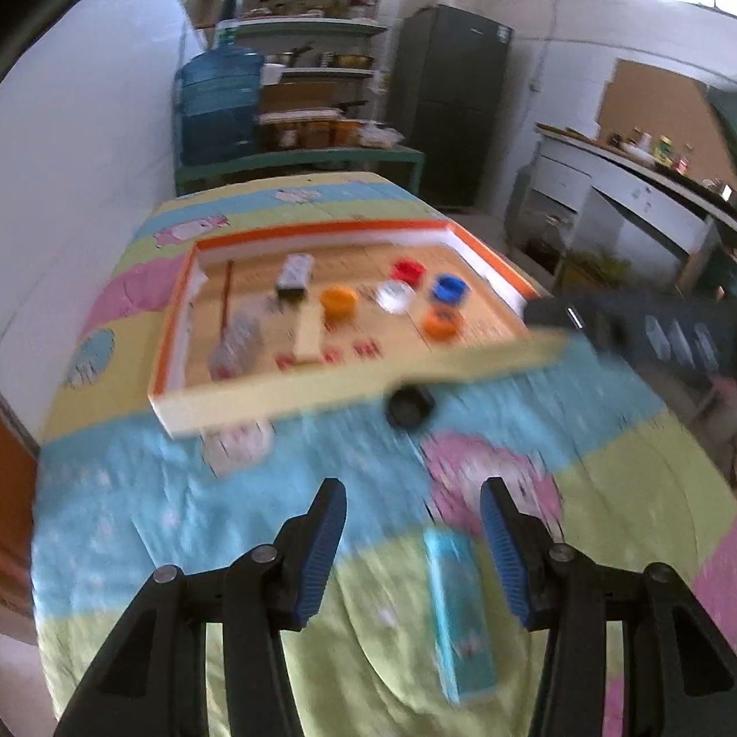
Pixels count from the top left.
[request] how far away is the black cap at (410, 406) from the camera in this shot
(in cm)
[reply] Approx. 20.0 centimeters.
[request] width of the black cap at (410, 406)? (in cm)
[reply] Approx. 3.1 centimeters.
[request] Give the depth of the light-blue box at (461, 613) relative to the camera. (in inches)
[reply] Approx. 5.0 inches.
